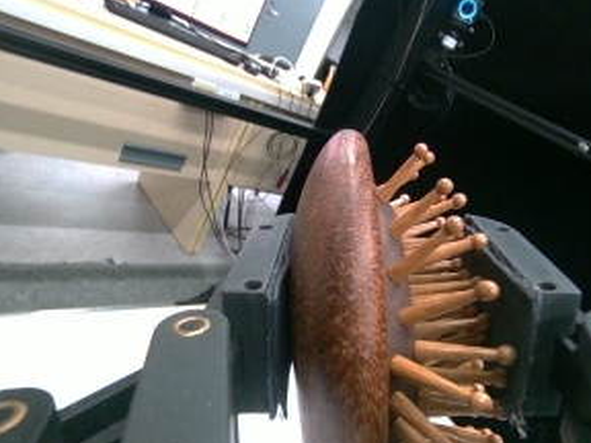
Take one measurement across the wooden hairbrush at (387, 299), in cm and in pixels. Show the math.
Physical size: about 4.1 cm
Opposite edges: (292, 301), (495, 298)
Size in the image = sqrt((495 - 292)^2 + (301 - 298)^2) = 203 px
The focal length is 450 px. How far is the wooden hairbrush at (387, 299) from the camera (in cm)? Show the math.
Depth = focal length * physical size / size in the image = 450 * 4.1 / 203 = 9.1 cm
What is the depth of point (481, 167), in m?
1.369
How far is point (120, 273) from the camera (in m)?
1.469
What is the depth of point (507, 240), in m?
0.099
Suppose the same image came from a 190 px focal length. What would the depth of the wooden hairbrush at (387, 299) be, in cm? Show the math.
Depth = focal length * physical size / size in the image = 190 * 4.1 / 203 = 3.8 cm
